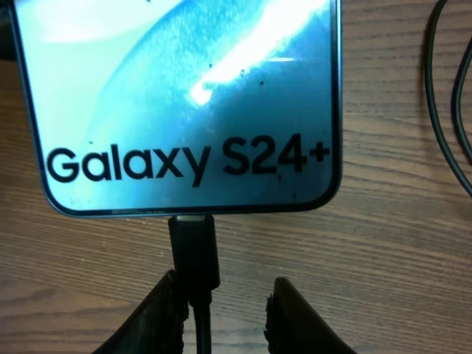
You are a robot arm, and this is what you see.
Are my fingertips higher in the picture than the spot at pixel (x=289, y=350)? yes
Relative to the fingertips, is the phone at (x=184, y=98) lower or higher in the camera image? higher
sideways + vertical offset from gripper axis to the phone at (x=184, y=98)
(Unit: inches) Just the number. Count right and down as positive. -0.4, -2.2
